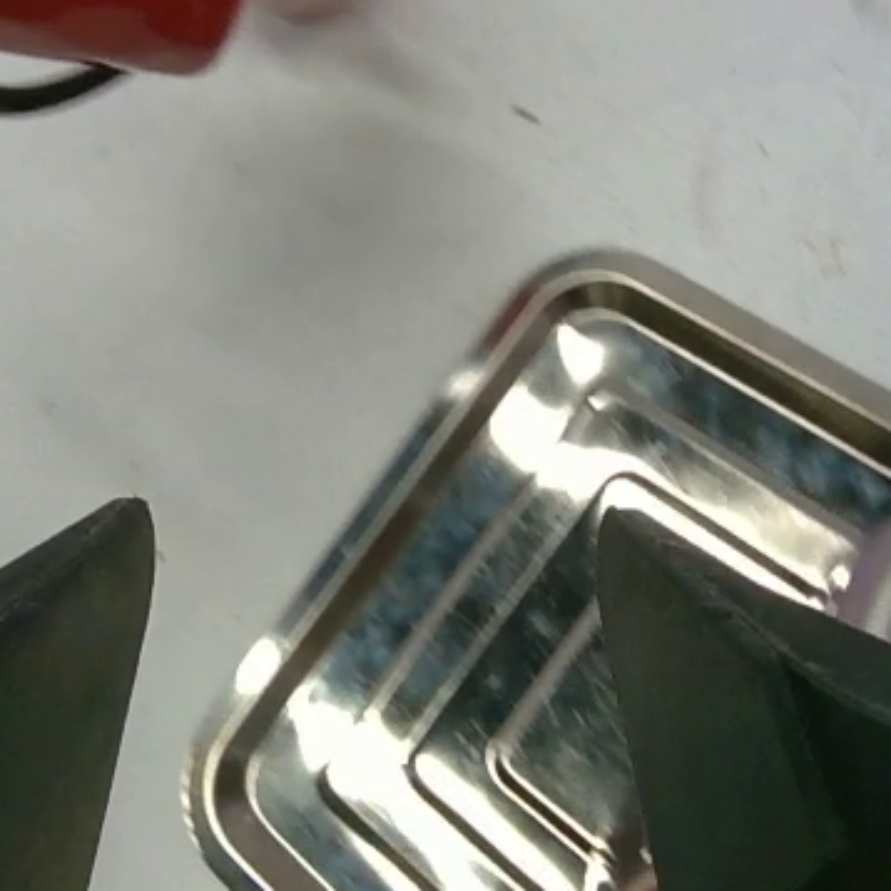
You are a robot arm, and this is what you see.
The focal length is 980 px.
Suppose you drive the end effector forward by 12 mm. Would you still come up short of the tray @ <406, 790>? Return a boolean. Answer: True
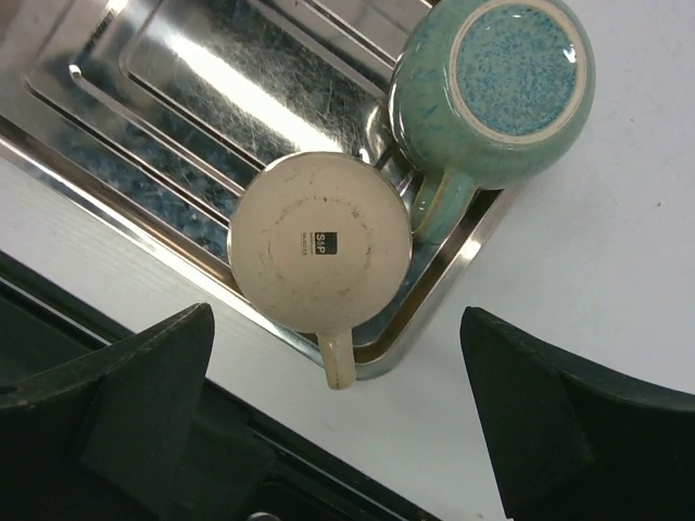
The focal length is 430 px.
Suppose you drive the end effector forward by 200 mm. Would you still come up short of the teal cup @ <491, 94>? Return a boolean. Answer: False
